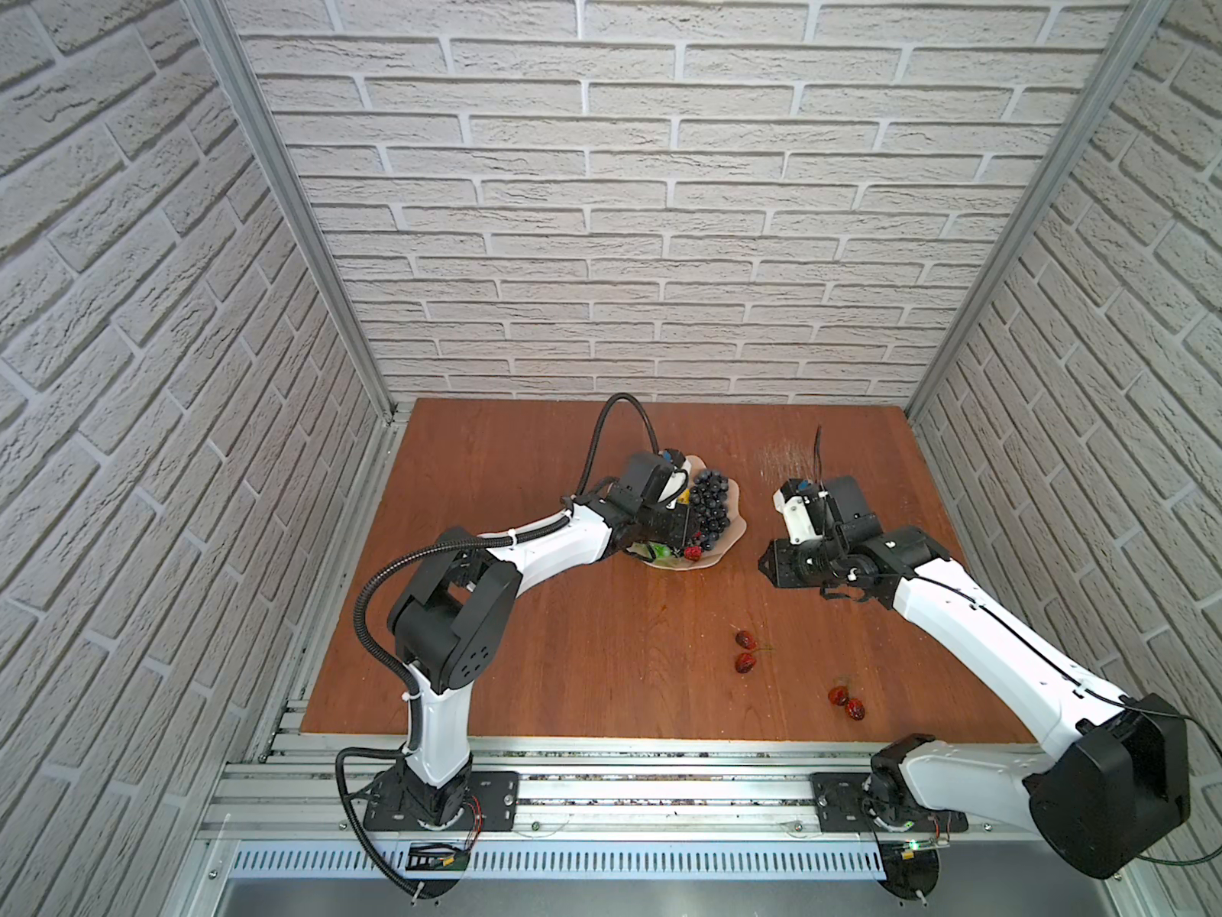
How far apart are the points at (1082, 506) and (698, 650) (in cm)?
61.5
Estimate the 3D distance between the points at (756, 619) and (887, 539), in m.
0.396
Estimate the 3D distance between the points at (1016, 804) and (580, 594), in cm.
63.6
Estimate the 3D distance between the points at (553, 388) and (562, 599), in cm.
49.8
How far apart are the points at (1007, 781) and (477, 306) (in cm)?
105.7
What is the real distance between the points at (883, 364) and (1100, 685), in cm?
87.5
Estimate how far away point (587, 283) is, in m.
1.058
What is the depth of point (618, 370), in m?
1.211
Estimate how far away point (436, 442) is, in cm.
118.0
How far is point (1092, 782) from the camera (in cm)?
40.7
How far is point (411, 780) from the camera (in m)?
0.646
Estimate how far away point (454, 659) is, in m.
0.494
